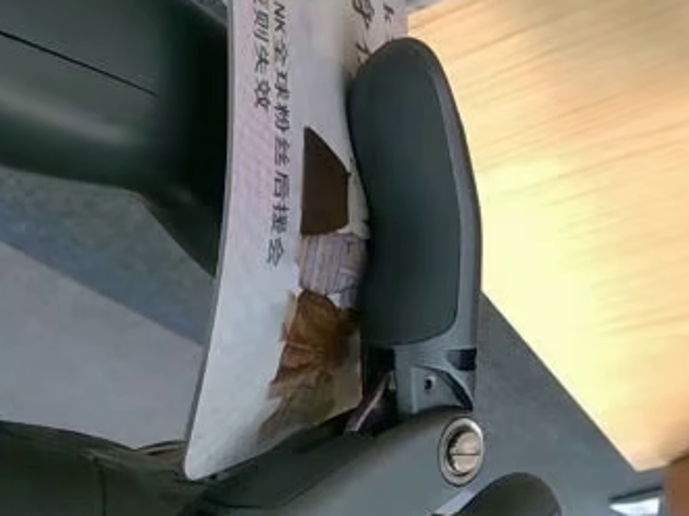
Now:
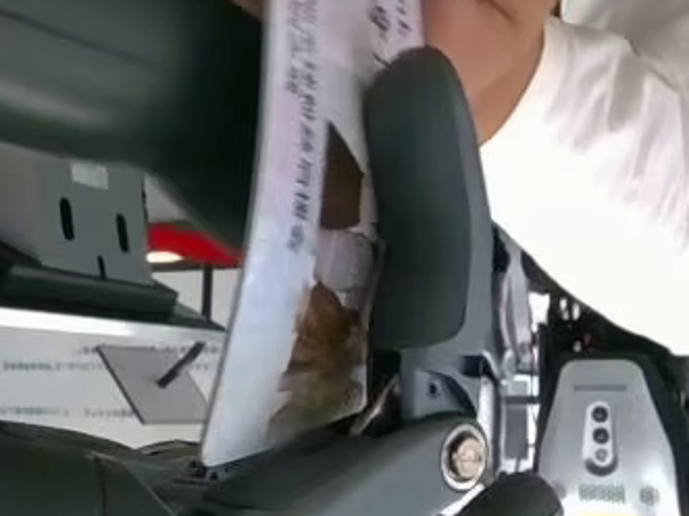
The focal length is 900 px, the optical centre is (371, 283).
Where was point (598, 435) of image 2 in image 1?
out of view
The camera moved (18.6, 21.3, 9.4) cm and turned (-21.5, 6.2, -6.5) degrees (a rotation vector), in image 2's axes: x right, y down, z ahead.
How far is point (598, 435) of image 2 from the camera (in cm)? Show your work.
In image 1: out of view, so can't triangulate
Depth by eye ≈ 178.4 cm
